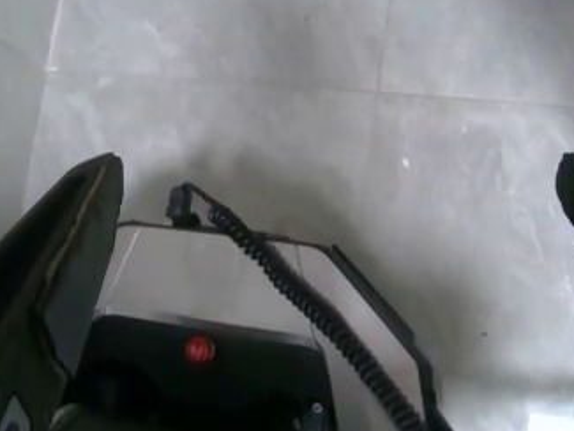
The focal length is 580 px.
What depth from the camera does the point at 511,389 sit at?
733 mm

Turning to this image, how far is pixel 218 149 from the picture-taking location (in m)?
0.863

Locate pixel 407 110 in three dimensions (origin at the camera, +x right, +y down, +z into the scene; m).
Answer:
(0.168, -0.147, 0.798)

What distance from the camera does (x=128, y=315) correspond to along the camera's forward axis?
621 millimetres

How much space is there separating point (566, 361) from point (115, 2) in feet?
2.778

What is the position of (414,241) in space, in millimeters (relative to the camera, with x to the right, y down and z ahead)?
(172, 34, 779)

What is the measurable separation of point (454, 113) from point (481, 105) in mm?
37

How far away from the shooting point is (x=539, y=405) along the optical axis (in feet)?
2.368

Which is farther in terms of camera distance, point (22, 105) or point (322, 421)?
point (22, 105)

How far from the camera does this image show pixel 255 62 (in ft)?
2.826

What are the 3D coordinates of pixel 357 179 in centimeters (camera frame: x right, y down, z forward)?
(9.9, -5.1, 80.7)

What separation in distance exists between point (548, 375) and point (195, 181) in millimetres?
545

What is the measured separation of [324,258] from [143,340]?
0.209m

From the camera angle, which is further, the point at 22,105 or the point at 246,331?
the point at 22,105

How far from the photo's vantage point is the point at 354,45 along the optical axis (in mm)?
827

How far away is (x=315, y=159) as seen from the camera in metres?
0.825

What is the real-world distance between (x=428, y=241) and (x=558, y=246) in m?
0.163

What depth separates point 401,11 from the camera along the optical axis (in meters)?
0.814

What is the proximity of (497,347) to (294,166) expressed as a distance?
363mm

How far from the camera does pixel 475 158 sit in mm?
767

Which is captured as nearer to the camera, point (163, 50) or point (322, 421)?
point (322, 421)
